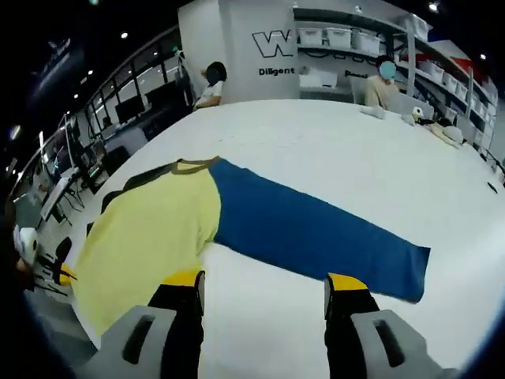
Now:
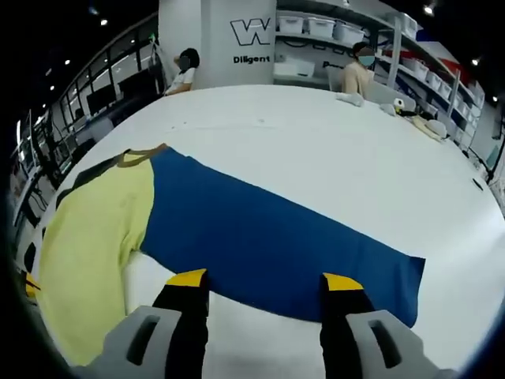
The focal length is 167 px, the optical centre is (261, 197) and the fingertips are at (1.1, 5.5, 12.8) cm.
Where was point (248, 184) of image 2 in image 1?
[297, 191]
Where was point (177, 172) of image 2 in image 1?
[236, 181]
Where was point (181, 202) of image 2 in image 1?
[246, 204]
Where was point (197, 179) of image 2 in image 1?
[255, 187]
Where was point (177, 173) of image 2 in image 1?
[236, 181]
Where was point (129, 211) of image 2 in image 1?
[198, 211]
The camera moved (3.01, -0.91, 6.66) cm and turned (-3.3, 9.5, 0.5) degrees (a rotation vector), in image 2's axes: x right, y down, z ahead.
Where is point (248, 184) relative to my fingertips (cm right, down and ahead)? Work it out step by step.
In image 1: (297, 191)
Lens distortion: small
With the camera's turn undone = (297, 191) rotated by (3.3, -9.5, -0.5) degrees = (269, 181)
Disparity in x = 269 - 248 = 21 px
Pixels from centre = 269 - 261 = 8 px
Depth = (focal length * move right - pixels from centre * move ahead) / disparity = (167 * 3.01 - 8 * 6.66) / 21 = (502.67 - 53.28) / 21 = 449.39 / 21 = 21.4 cm
Right of the camera = (x - centre x) * depth / focal length = (248 - 261) * 21.4 / 167 = -1.7 cm
Down from the camera = (y - centre y) * depth / focal length = (184 - 197) * 21.4 / 167 = -1.7 cm
From the fingertips = (right, down, depth) - fingertips = (-1.7, -1.7, 21.4) - (1.1, 5.5, 12.8) = (-2.8, -7.2, 8.6) cm
Between the fingers? no
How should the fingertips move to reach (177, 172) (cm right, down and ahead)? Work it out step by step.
In image 1: (236, 181)
Lens distortion: too large to triangulate
Estimated depth ≈ 22.2 cm
Right of the camera ≈ -12.4 cm
Down from the camera ≈ -3.7 cm
From the fingertips = (right, down, depth) - fingertips = (-12.4, -3.7, 22.2) - (1.1, 5.5, 12.8) = (-13.5, -9.2, 9.4) cm
Between the fingers? no
